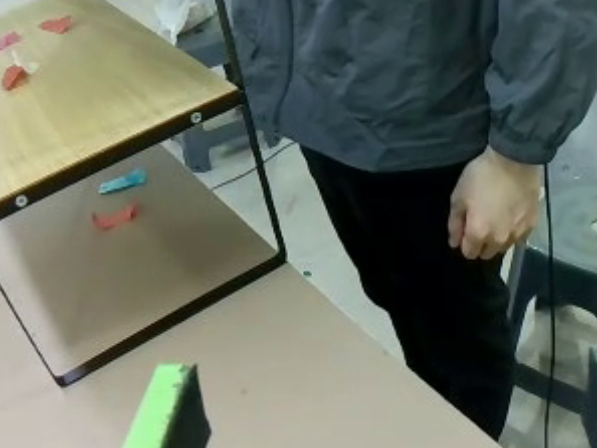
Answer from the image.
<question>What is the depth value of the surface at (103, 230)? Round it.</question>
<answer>About 67 cm</answer>
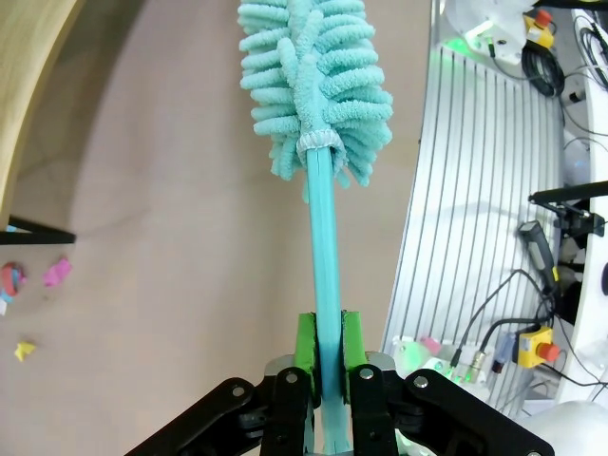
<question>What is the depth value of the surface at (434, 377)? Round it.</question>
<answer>About 10 cm</answer>
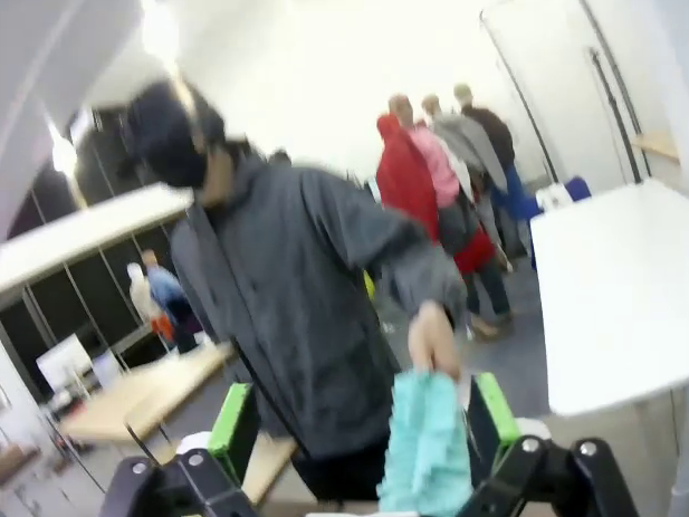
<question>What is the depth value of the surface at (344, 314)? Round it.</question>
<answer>About 74 cm</answer>
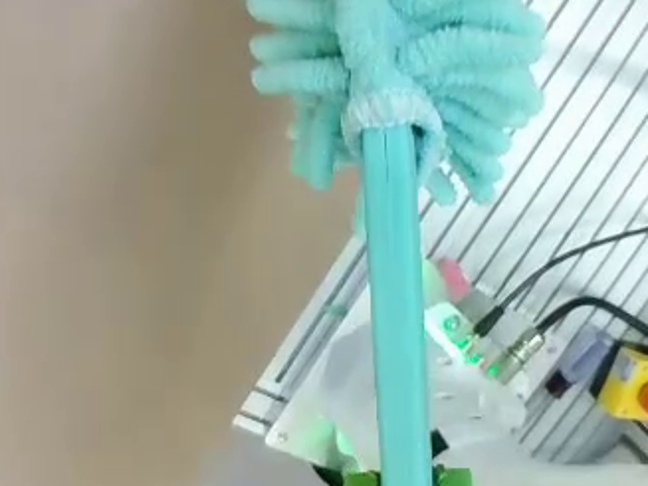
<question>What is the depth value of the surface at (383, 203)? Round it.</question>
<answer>About 13 cm</answer>
